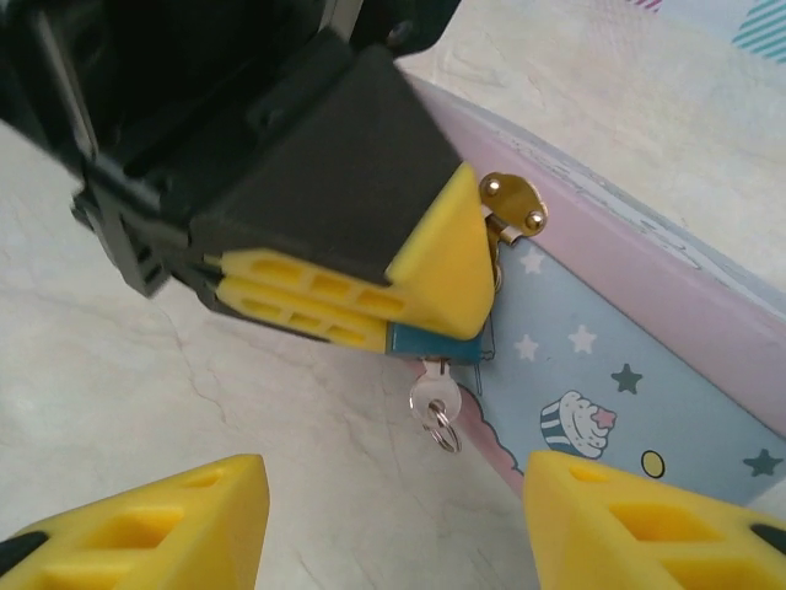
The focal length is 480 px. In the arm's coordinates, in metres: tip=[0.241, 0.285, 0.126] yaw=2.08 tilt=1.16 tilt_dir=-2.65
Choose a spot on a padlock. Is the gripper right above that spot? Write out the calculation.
Padlock: pixel (440, 341)
Where the gripper would land: (385, 586)
Error right in the image ~ 0.012 m
Error up in the image ~ 0.037 m
Image right, in the arm's axes = (cos(yaw), sin(yaw)) = (cos(2.08), sin(2.08)) = (-0.487, 0.873)
Image up, in the arm's axes = (-sin(yaw), cos(yaw)) = (-0.873, -0.487)
Move = error right * image right + error up * image up = 0.012 * (-0.487, 0.873) + 0.037 * (-0.873, -0.487) = (-0.038, -0.008) m
New position = tip + move = (0.241, 0.285) + (-0.038, -0.008) = (0.203, 0.277) m
Distance to move = sqrt((-0.038)**2 + (-0.008)**2) = 0.039 m
Lined up (within 0.02 m)? 0.039 >= 0.02, so no
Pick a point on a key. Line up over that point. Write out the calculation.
Key: pixel (431, 396)
Where the gripper would land: (385, 586)
Error right in the image ~ 0.010 m
Error up in the image ~ 0.026 m
Image right, in the arm's axes = (cos(yaw), sin(yaw)) = (cos(2.08), sin(2.08)) = (-0.487, 0.873)
Image up, in the arm's axes = (-sin(yaw), cos(yaw)) = (-0.873, -0.487)
Move = error right * image right + error up * image up = 0.010 * (-0.487, 0.873) + 0.026 * (-0.873, -0.487) = (-0.028, -0.004) m
New position = tip + move = (0.241, 0.285) + (-0.028, -0.004) = (0.213, 0.281) m
Distance to move = sqrt((-0.028)**2 + (-0.004)**2) = 0.028 m
Lined up to begin with (within 0.02 m)? 0.028 >= 0.02, so no
